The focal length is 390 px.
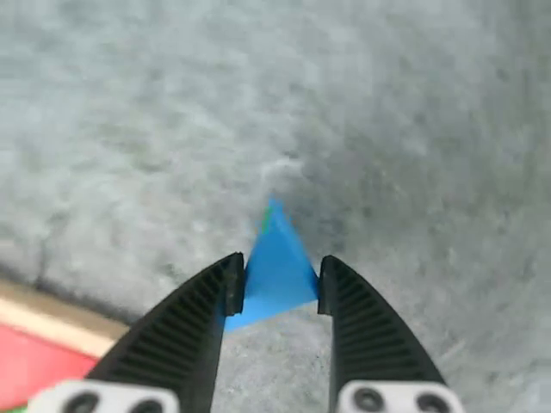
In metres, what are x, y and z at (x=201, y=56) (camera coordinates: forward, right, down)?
(0.115, -0.020, -0.043)

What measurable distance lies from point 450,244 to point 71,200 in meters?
0.132

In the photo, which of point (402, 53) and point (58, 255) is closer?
point (402, 53)

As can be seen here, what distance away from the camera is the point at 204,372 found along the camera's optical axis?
87 mm

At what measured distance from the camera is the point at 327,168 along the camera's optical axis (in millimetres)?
128

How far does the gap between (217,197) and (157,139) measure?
2.7 centimetres

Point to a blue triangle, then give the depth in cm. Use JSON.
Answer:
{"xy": [277, 280], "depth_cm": 12.0}

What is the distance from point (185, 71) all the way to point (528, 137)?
4.31 inches

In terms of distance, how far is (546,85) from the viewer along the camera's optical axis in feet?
0.390

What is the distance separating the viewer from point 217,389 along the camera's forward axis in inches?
6.53

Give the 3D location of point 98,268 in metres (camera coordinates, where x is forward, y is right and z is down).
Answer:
(0.143, -0.063, 0.024)

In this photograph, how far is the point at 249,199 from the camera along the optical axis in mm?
132

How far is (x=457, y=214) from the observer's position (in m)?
0.135

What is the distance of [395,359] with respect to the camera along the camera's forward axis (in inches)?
3.36

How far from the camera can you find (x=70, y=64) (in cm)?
11.6

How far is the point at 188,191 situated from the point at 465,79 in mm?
93

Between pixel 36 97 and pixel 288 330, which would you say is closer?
pixel 36 97

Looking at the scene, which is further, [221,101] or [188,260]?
[188,260]
